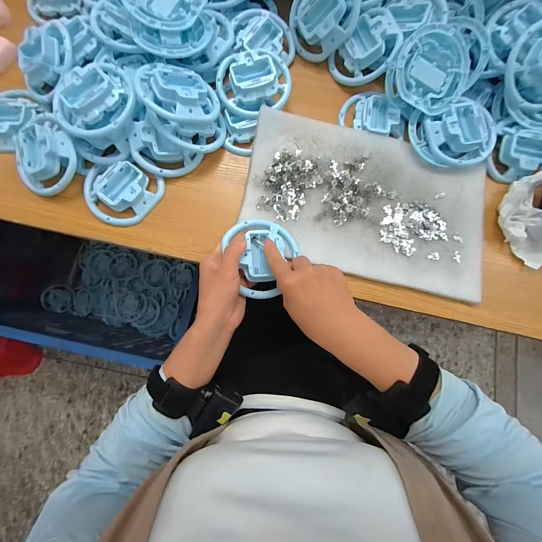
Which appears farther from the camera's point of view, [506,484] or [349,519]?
[506,484]

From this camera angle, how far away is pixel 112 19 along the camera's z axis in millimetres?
350

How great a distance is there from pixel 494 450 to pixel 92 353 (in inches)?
32.38

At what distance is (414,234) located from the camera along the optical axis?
366 millimetres

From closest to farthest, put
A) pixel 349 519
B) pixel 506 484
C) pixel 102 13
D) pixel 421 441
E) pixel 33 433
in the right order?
pixel 349 519 < pixel 506 484 < pixel 421 441 < pixel 102 13 < pixel 33 433

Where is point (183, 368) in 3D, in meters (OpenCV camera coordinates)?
(-0.095, 0.106, 0.290)

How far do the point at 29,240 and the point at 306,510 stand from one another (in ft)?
3.490

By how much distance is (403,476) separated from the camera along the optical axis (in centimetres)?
19.6

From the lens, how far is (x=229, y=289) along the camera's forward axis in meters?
0.296

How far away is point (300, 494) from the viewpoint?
0.181 metres

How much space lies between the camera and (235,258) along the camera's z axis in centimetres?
30.2

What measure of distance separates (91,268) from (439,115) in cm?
104.4

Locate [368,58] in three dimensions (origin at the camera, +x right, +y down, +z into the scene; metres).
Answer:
(0.139, -0.303, 0.382)

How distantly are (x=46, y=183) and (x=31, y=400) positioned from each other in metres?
0.997

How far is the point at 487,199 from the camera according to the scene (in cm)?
38.2

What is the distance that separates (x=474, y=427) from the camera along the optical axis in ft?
0.758

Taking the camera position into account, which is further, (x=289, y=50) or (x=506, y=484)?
(x=289, y=50)

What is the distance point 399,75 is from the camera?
1.167ft

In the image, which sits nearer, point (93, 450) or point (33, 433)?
point (93, 450)

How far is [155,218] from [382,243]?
12.37 inches

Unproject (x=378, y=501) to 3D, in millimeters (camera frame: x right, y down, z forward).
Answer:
(72, 153, 178)

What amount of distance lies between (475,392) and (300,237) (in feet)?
0.808

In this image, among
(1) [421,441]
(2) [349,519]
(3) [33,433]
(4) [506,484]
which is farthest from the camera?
(3) [33,433]
